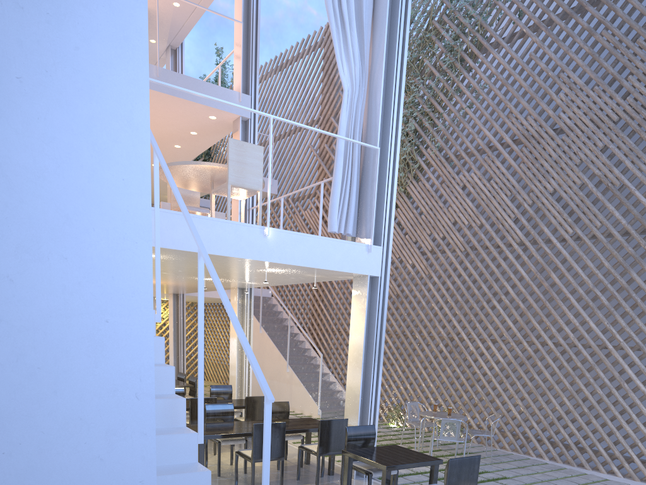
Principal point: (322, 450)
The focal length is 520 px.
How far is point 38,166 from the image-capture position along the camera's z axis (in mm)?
511

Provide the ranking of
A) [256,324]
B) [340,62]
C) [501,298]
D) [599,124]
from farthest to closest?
[256,324] > [501,298] > [599,124] > [340,62]

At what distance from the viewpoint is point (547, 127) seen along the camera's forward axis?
3.88m

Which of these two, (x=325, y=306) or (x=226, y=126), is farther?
(x=325, y=306)

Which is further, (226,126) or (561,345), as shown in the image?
(226,126)

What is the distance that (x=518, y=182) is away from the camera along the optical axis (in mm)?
4163

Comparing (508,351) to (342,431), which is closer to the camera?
(342,431)

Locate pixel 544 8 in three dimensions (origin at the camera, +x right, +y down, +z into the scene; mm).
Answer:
(1623, -3247, 3809)

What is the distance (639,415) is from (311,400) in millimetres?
3019

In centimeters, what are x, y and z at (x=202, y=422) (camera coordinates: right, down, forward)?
(-37, -9, 160)

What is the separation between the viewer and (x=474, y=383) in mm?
4600

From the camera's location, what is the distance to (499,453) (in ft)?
14.0

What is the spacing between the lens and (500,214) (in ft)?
14.0

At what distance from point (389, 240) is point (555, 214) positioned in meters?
1.70

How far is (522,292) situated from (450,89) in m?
1.90

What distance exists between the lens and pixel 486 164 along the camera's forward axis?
4296 millimetres

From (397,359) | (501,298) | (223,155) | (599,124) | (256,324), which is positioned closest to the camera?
(599,124)

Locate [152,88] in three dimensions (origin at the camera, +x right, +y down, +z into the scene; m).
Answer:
(-1.25, -2.67, 3.82)

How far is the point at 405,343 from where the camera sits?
5.15 metres

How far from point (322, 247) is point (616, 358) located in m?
2.30

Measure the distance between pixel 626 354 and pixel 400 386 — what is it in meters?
2.10

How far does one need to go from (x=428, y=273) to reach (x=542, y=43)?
1814 millimetres

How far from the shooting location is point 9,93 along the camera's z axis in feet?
1.60
